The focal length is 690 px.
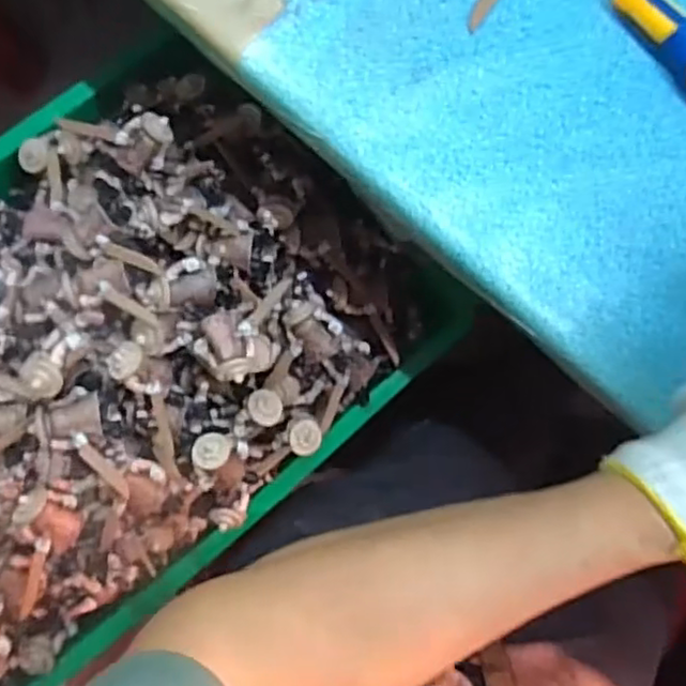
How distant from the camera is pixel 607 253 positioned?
40.5cm

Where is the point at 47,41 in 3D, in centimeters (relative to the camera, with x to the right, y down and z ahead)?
(-47.7, -48.8, 103.9)

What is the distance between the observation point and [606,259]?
0.404m

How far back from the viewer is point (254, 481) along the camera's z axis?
55.1 cm

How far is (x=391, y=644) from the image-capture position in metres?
0.319

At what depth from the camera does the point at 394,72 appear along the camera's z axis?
1.267 feet

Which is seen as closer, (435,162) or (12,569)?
(435,162)

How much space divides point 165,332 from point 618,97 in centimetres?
32.8

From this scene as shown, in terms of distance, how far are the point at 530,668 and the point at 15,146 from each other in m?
0.572

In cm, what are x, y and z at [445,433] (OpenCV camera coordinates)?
(8.8, 7.6, 62.9)

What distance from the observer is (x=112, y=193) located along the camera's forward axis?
1.554ft

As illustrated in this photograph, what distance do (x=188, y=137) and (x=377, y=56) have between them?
0.649ft

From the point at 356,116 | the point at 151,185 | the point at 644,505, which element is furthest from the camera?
the point at 151,185

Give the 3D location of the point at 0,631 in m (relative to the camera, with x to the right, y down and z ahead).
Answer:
(-0.249, 0.207, 0.513)

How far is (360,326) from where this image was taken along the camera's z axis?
1.913ft

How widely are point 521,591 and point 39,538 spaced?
32.8 cm

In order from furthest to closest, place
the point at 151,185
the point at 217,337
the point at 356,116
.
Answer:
the point at 151,185
the point at 217,337
the point at 356,116

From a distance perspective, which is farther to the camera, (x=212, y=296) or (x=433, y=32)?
(x=212, y=296)

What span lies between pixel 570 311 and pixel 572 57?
0.149 metres

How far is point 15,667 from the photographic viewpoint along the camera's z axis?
1.706 ft

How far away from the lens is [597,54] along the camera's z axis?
40.3 centimetres

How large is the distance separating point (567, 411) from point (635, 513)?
27.7cm

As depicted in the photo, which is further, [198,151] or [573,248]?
[198,151]
